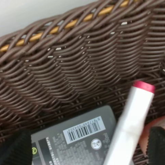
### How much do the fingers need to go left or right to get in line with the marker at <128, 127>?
2.9 centimetres to the right

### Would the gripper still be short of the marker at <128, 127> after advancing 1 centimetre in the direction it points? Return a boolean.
true

